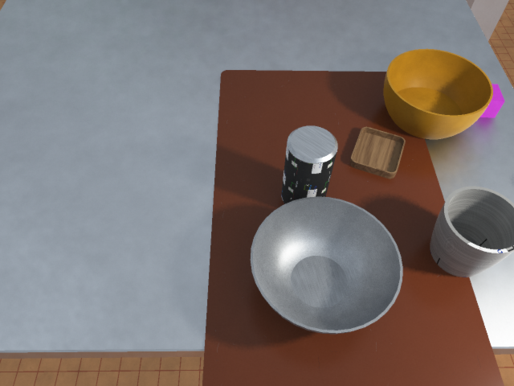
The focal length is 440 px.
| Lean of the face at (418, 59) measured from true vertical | 5° |
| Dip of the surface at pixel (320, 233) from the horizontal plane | 47° |
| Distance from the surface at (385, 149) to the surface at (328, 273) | 10.0 inches |
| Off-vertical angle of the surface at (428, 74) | 21° |
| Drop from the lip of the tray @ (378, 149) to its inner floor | 0.4 inches |
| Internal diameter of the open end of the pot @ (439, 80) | 6.4 inches |
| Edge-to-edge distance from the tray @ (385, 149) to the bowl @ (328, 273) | 5.1 inches |
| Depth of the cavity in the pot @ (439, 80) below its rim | 2.7 inches |
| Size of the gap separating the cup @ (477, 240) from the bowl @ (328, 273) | 2.5 inches |
